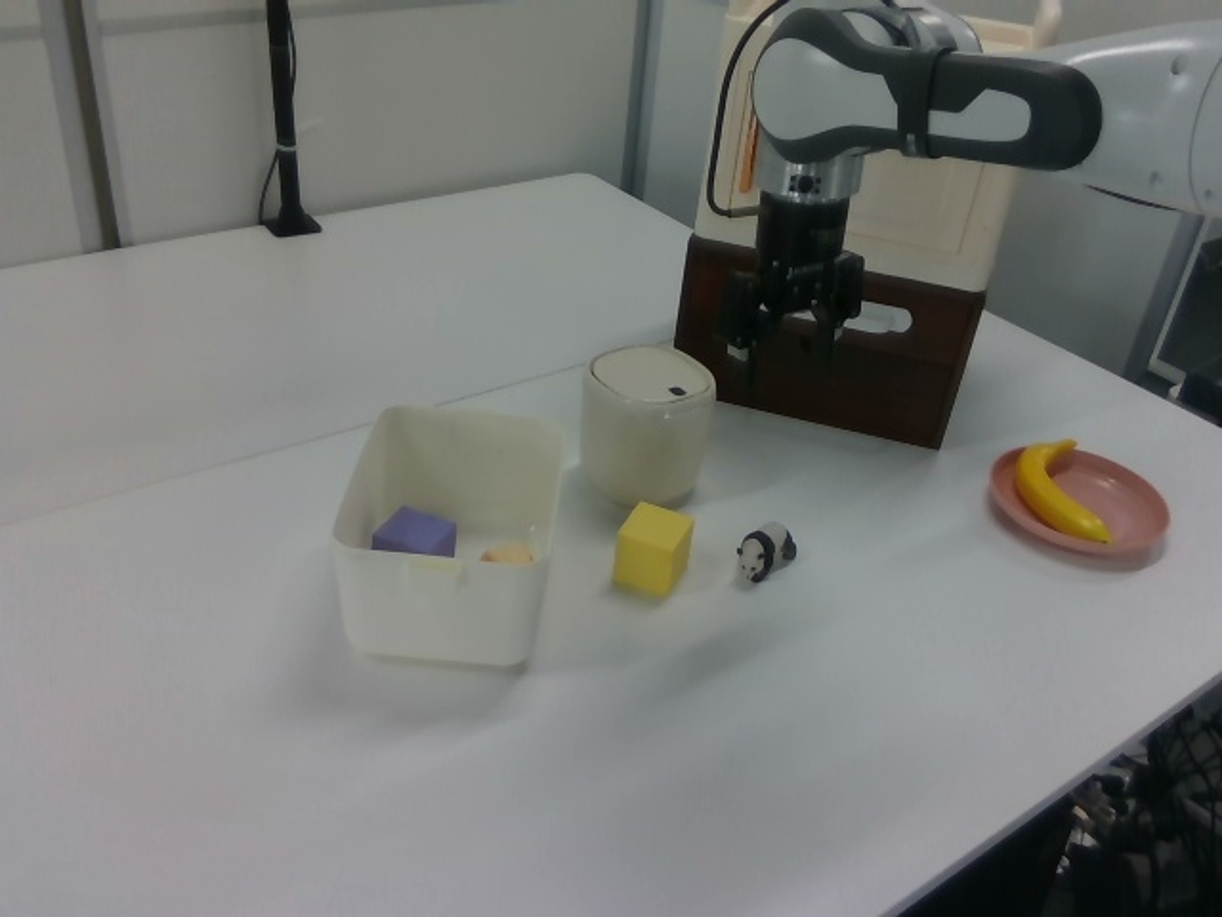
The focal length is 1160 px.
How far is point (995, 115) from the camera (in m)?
0.689
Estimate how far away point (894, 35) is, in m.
0.788
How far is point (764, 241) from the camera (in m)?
0.969
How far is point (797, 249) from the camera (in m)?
0.954
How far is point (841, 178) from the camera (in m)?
0.924
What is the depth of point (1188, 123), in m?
0.637
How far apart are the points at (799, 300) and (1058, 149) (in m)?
0.346
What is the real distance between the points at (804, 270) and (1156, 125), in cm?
37.0
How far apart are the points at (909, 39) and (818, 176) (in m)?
0.146
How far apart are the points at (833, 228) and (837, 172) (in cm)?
4.9
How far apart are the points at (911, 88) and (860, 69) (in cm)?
4.1
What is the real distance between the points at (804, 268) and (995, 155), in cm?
29.8
